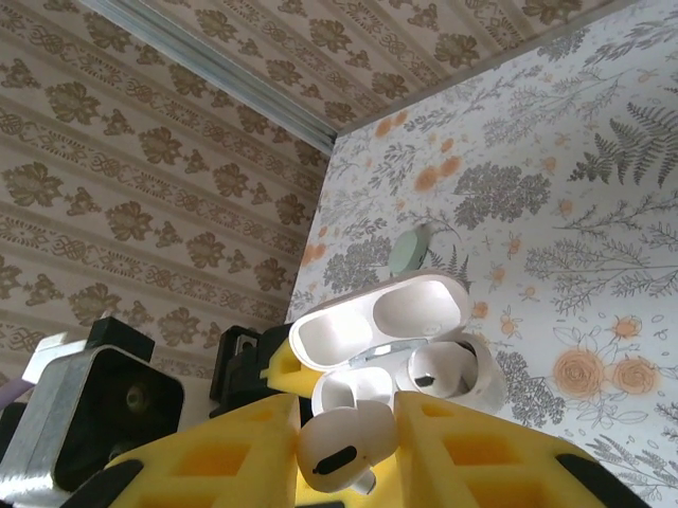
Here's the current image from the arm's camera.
Set the gripper width for the white earbud at [346, 439]: how wide is it in centimetres? Number only.
2.1
